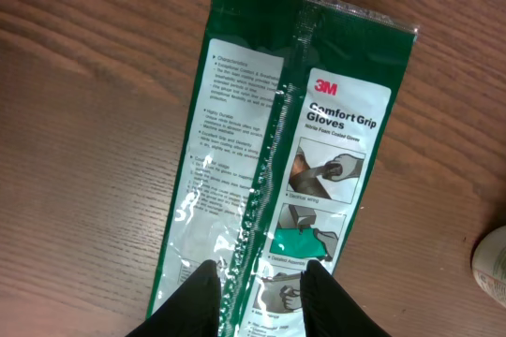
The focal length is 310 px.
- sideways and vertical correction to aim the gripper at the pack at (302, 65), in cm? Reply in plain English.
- Correction is 2.9 cm to the right and 4.4 cm up.
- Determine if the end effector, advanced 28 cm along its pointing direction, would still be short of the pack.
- no
